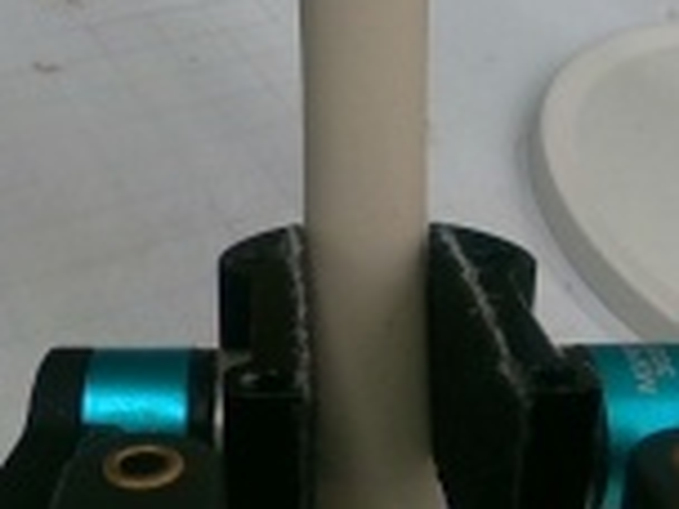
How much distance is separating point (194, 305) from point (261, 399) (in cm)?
20.1

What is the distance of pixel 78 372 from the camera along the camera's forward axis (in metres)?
0.08

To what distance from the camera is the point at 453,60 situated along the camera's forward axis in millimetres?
384

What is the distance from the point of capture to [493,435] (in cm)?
8.2

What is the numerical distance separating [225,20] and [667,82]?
169 millimetres

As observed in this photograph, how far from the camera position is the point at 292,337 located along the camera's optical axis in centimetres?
8.3

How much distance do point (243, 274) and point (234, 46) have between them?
287 mm

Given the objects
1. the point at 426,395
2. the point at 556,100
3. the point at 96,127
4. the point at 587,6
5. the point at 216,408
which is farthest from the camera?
the point at 587,6

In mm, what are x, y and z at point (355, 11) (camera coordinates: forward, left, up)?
(92, -1, 23)

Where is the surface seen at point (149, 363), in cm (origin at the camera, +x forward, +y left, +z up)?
(8.3, 1.7, -1.0)

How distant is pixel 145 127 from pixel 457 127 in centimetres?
11.1

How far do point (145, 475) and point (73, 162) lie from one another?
255mm

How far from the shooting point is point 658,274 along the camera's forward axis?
29.5 centimetres

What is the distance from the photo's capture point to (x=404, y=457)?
0.328ft

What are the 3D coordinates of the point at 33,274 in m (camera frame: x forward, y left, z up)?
(0.272, 0.088, -0.006)

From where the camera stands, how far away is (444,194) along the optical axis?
32.4 centimetres

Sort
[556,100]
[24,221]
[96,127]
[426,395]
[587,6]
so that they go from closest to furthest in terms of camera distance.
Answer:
[426,395], [24,221], [96,127], [556,100], [587,6]

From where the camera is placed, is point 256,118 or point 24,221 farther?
point 256,118

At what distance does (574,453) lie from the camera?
7.7 cm

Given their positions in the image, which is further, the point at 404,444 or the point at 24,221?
the point at 24,221

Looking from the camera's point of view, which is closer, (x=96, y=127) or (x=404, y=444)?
(x=404, y=444)

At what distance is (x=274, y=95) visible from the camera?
1.147ft

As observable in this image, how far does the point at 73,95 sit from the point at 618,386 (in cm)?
28.4
